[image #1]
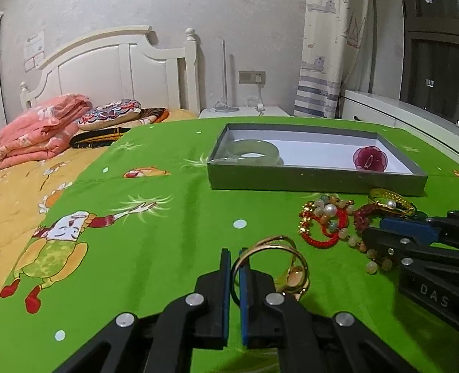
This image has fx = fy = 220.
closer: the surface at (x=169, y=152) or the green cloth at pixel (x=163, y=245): the green cloth at pixel (x=163, y=245)
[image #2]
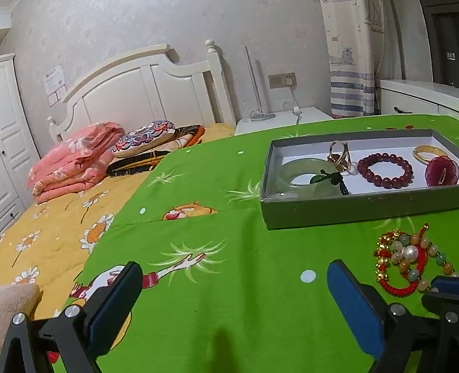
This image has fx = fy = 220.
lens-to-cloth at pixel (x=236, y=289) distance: 16 centimeters
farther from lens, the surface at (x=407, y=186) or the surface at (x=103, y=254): the surface at (x=103, y=254)
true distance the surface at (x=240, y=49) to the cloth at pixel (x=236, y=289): 141 centimeters
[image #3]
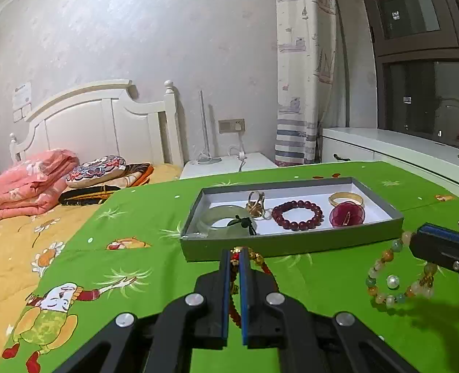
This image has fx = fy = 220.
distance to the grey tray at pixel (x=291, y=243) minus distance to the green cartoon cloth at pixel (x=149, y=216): -14 centimeters
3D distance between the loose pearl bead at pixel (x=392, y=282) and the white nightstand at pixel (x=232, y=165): 114 centimeters
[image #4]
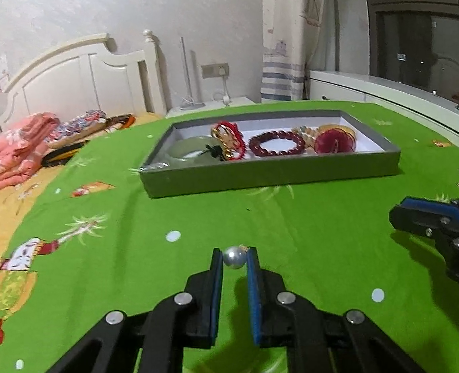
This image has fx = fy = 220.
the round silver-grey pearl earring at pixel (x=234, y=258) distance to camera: 11 centimeters
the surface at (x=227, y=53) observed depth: 127 centimeters
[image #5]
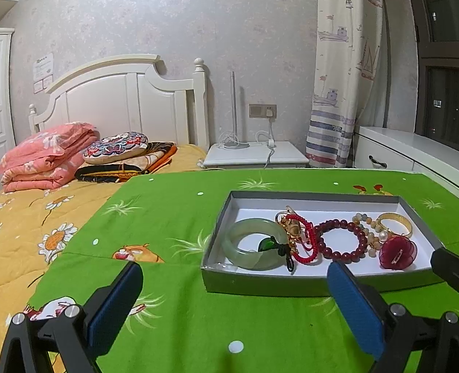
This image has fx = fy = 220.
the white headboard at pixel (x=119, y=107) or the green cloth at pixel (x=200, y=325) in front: the green cloth
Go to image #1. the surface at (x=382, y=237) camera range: 13 centimeters
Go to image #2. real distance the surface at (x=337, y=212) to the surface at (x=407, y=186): 11 centimeters
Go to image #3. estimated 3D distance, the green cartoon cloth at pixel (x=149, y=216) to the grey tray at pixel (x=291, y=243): 26 centimeters
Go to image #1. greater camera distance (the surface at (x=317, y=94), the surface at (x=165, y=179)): the surface at (x=317, y=94)
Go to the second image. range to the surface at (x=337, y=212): 19 centimeters
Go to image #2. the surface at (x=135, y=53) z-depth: 120 centimeters
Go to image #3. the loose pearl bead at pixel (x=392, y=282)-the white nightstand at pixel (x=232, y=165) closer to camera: the loose pearl bead
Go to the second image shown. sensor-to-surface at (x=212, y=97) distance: 136 centimeters
